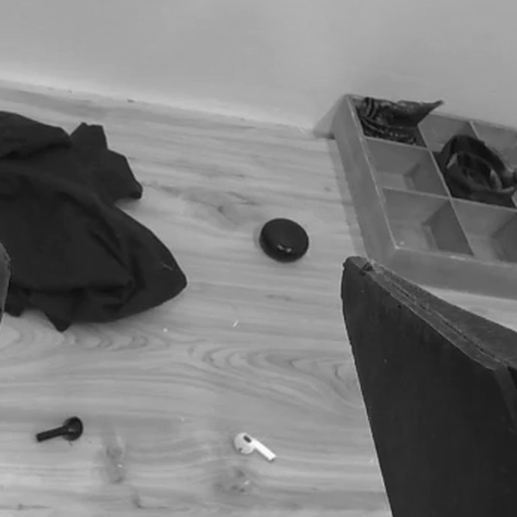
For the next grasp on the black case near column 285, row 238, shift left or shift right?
The black case near column 285, row 238? right.

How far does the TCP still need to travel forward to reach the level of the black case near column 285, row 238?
About 25.4cm, forward only.

